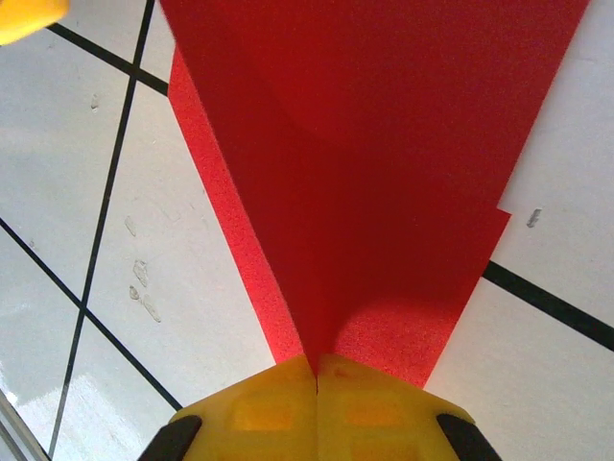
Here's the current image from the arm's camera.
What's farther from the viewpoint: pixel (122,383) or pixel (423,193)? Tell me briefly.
The farther one is pixel (122,383).

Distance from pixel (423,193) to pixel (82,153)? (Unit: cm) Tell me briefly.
About 13.1 cm, straight-line.

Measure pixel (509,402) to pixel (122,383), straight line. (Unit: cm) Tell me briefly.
That's roughly 14.1 cm.

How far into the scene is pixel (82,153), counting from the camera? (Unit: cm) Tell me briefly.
It's roughly 14.6 cm from the lens.

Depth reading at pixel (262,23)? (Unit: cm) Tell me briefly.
That's 9.3 cm.

